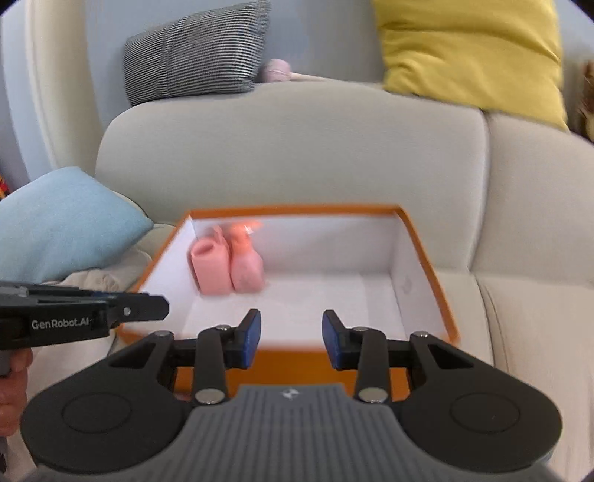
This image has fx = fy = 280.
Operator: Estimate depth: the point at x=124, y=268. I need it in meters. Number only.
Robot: 0.378
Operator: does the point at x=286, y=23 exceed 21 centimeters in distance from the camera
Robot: yes
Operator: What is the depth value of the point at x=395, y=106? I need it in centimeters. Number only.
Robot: 39.6
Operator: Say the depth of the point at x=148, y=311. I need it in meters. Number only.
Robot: 0.167
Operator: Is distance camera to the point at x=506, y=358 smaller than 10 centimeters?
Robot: no
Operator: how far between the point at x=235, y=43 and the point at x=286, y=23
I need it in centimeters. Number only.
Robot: 15.1
